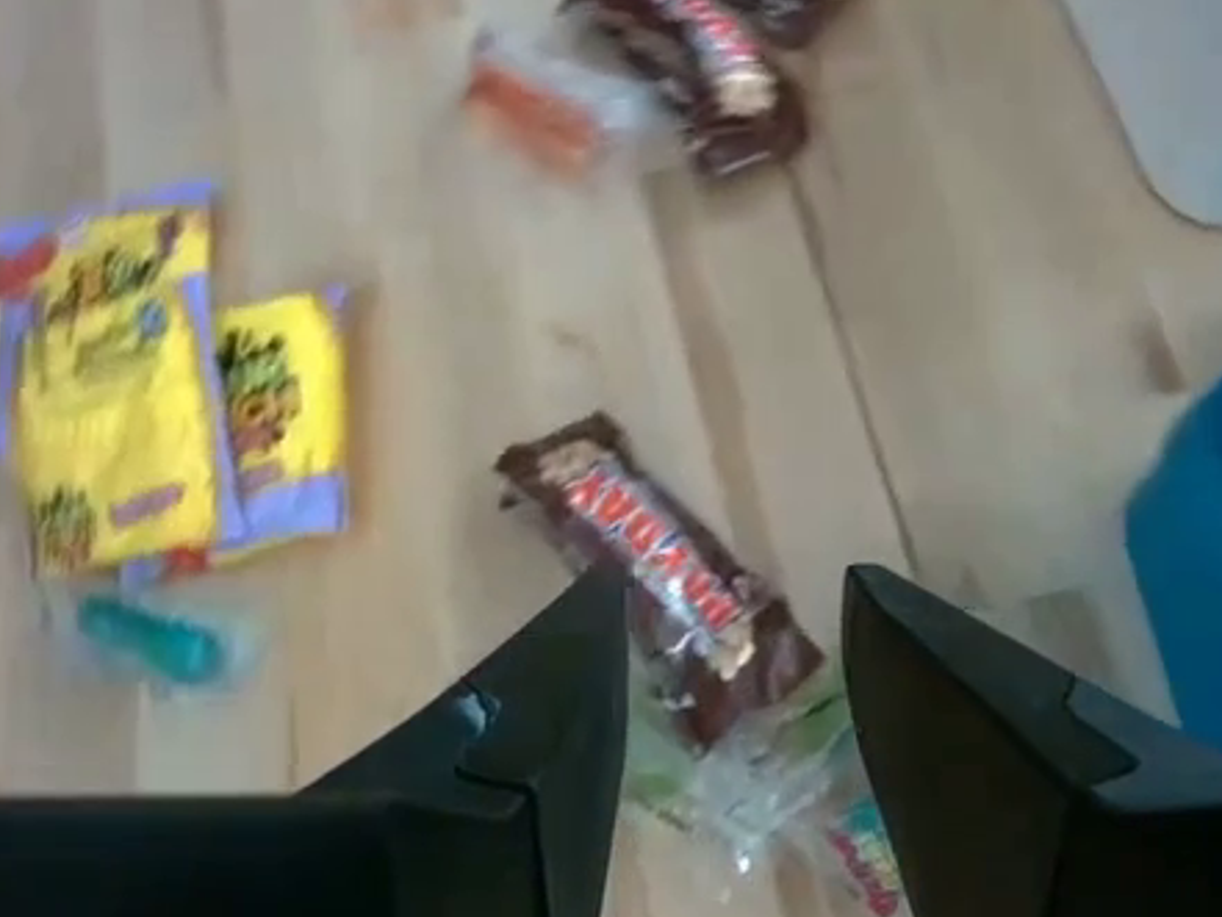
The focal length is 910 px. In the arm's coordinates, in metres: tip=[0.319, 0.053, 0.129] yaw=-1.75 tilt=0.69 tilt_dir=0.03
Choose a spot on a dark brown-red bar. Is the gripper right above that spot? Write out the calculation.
Dark brown-red bar: at (663, 583)
Going straight down, the gripper lands at: (799, 686)
Gap right in the picture ≈ -0.033 m
Gap up in the picture ≈ 0.025 m
Picture right, in the arm's axes = (cos(yaw), sin(yaw)) = (cos(-1.75), sin(-1.75)) = (-0.178, -0.984)
Picture up, in the arm's axes = (-sin(yaw), cos(yaw)) = (0.984, -0.178)
Move = gap right * picture right + gap up * picture up = -0.033 * (-0.178, -0.984) + 0.025 * (0.984, -0.178) = (0.030, 0.028) m
New position = tip + move = (0.319, 0.053) + (0.030, 0.028) = (0.349, 0.081) m
Distance to move = sqrt(0.030^2 + 0.028^2) = 0.041 m
Lined up (within 0.02 m)? 0.041 >= 0.02, so no
